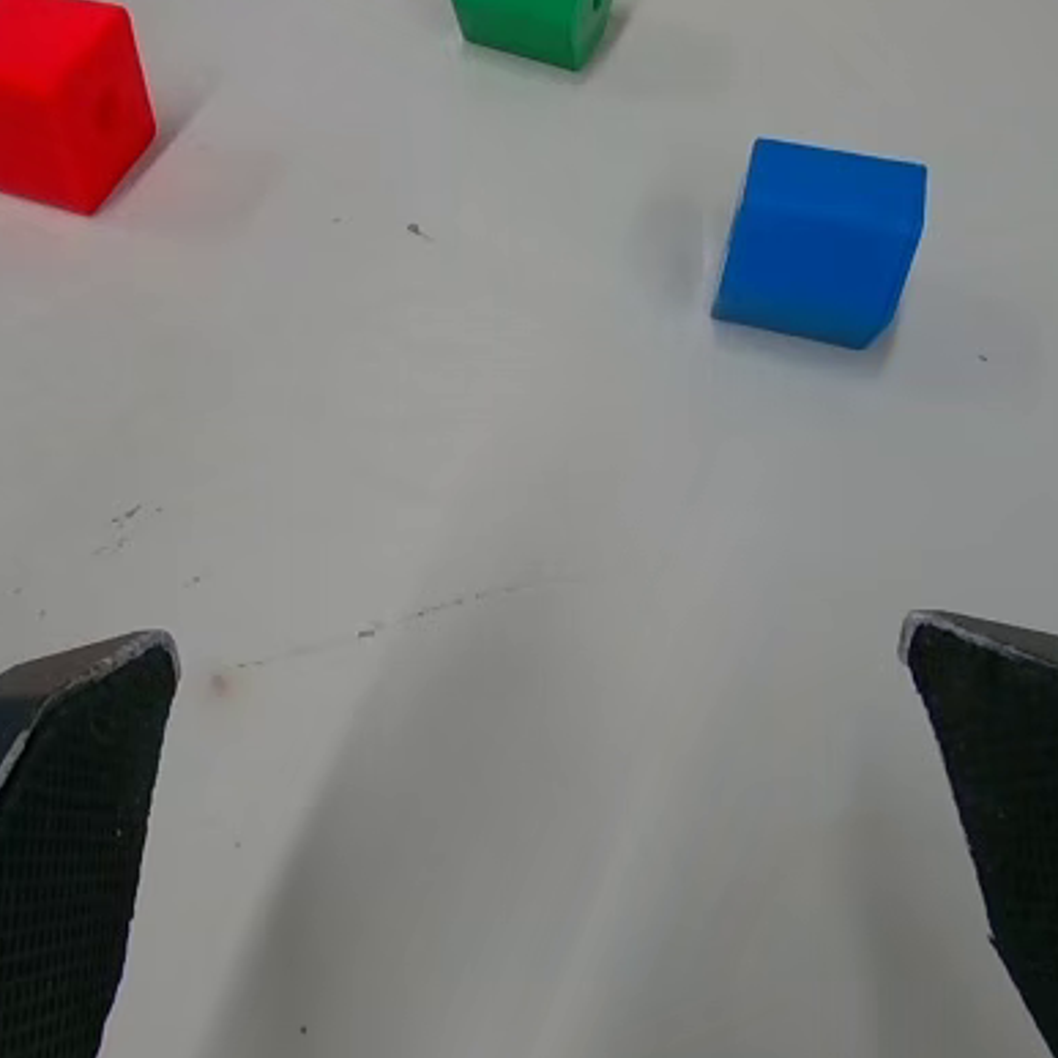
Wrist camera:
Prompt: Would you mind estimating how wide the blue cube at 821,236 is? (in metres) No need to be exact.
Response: 0.03

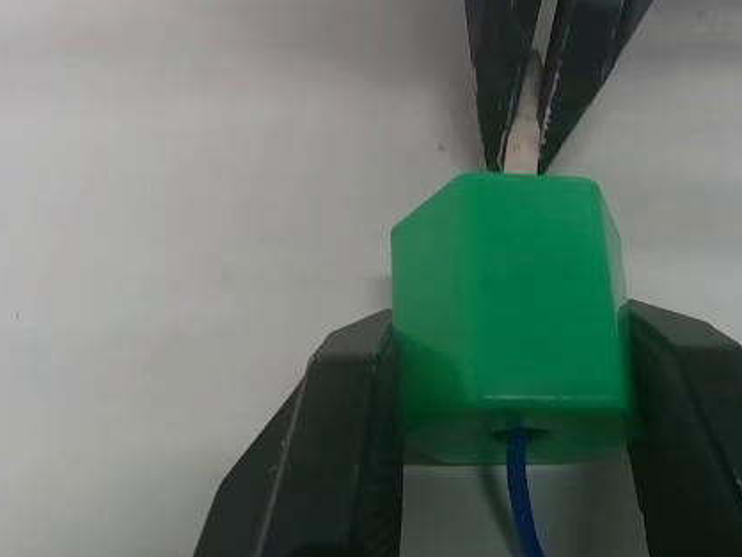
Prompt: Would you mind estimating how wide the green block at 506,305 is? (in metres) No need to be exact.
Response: 0.03

